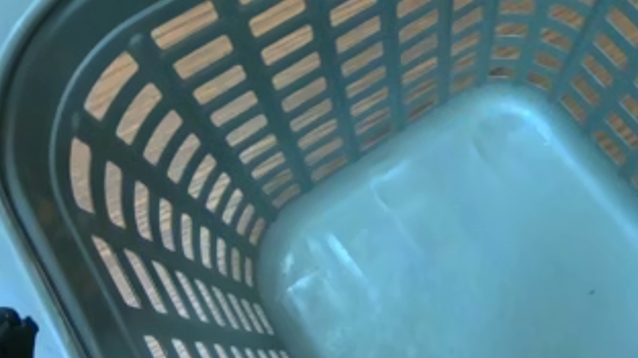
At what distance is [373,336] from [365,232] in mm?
63

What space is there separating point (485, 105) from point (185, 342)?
0.886 feet

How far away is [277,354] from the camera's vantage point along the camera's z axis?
371mm

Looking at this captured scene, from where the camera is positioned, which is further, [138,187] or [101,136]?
[138,187]

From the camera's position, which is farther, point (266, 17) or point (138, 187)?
point (266, 17)

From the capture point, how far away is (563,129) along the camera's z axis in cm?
42.5

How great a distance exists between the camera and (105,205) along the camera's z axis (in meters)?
0.239

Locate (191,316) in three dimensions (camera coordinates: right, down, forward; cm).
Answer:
(-4.9, 5.3, 27.3)

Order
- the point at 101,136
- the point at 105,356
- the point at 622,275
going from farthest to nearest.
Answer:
the point at 622,275 → the point at 101,136 → the point at 105,356

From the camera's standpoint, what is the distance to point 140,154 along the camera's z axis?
257 millimetres

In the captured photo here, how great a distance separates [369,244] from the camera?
424 millimetres

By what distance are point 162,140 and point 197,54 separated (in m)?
0.046

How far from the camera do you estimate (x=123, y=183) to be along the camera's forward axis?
25.0cm

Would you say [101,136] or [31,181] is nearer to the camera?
[31,181]

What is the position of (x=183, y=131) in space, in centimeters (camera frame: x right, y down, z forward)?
(-5.4, -1.9, 27.2)

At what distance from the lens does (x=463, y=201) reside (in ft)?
1.397

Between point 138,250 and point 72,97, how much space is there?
0.069 meters

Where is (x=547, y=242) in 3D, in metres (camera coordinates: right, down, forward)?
(0.144, 0.040, 0.413)

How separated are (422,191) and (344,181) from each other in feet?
0.167

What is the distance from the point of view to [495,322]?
0.404 metres

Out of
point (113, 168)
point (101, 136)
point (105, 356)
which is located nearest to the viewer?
point (105, 356)

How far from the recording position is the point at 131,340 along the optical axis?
0.203 m

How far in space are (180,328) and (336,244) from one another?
0.610 feet
